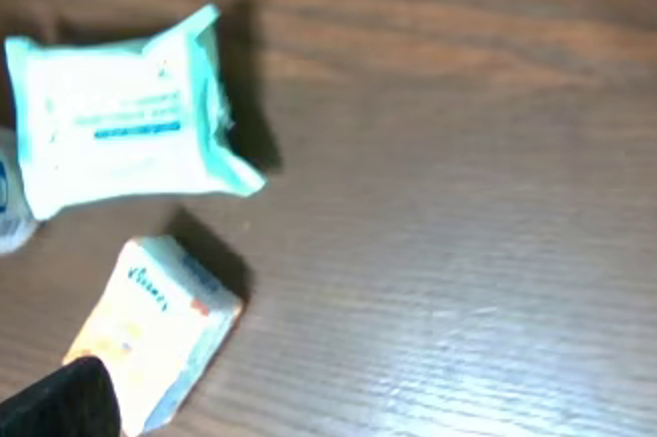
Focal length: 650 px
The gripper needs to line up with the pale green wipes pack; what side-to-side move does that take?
For the pale green wipes pack: 13.5 cm left.
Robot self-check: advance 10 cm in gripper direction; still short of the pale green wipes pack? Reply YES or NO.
YES
